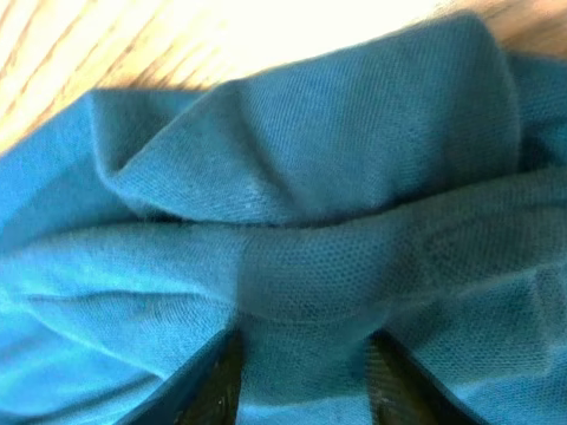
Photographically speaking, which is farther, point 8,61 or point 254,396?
point 8,61

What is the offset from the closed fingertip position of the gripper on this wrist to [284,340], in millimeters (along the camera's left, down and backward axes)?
(4, -2, -3)

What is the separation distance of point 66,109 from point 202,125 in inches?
2.86

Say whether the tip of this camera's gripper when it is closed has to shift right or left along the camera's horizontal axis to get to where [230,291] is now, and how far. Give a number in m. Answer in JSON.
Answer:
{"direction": "left", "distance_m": 0.018}

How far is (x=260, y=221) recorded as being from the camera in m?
0.10

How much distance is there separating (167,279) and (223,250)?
2.2 cm

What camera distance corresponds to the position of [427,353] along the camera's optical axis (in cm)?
9.5

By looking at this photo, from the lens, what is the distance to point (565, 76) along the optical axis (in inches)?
3.38

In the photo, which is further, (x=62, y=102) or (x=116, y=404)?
(x=116, y=404)

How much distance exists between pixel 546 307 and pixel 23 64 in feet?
0.61

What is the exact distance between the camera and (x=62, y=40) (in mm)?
134

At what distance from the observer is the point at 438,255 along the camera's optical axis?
8.3 cm

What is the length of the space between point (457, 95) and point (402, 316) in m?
0.06

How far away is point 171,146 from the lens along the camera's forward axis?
0.10 m

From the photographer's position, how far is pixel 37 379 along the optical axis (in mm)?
221

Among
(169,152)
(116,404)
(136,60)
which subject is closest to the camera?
(169,152)

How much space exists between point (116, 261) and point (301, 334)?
0.06 m

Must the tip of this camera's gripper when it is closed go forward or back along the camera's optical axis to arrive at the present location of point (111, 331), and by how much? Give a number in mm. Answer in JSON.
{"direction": "forward", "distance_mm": 36}

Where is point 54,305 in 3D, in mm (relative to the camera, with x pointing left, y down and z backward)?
(87, 35, -150)

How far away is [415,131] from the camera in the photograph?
9.0 cm

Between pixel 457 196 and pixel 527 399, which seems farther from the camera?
pixel 527 399

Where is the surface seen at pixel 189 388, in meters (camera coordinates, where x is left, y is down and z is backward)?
(0.015, 0.029, -0.064)

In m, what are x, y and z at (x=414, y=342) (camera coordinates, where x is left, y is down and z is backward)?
(-0.033, 0.033, -0.095)

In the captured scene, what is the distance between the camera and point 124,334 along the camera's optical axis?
4.97 inches

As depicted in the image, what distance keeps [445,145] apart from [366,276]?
0.120 feet

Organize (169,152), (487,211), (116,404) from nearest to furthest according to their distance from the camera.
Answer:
(487,211), (169,152), (116,404)

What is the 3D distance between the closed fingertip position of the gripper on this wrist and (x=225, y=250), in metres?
0.03
